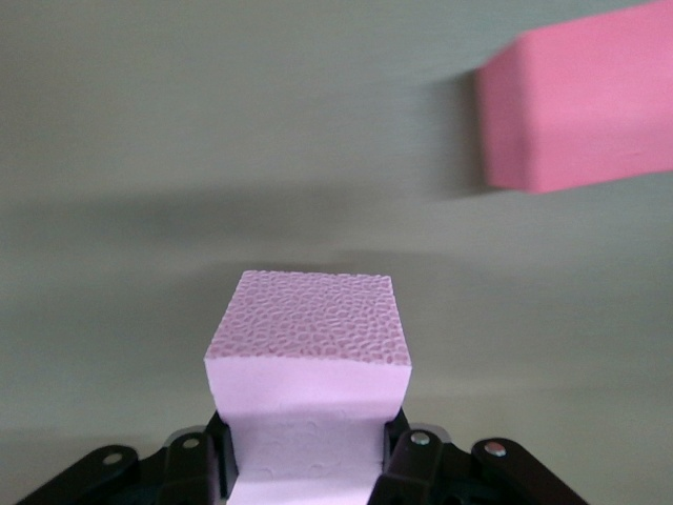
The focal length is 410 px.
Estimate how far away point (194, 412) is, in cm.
25.5
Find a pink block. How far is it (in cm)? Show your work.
Pixel: (575, 97)
Edges: (568, 22), (596, 182)
Apparent size = sqrt((596 - 568)^2 + (182 - 22)^2) = 162 px
Actual size: about 6.0 cm
Depth = focal length * actual size / apparent size = 410 * 6.0 / 162 = 15.2 cm
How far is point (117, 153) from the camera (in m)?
0.22
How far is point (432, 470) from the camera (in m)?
0.10
